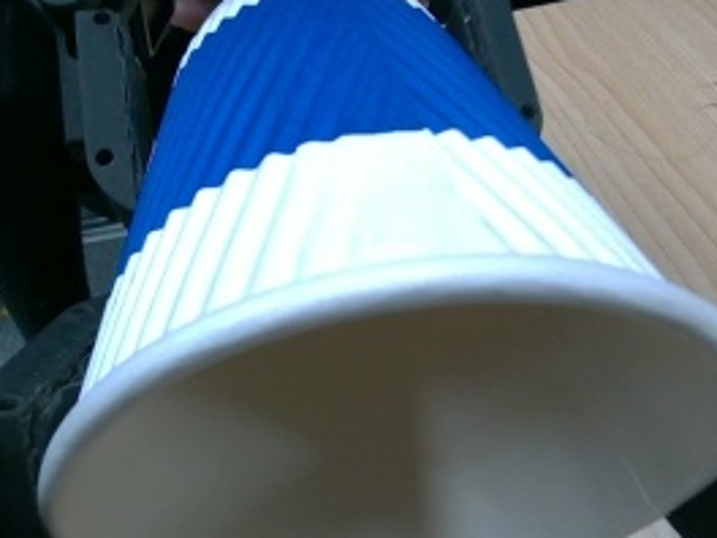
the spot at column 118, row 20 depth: 0.114 metres
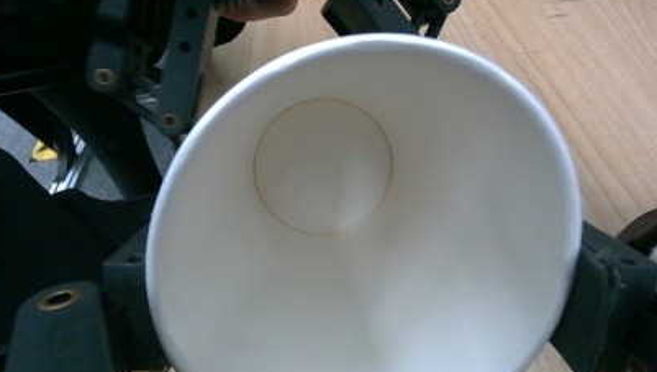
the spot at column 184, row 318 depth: 0.063 metres
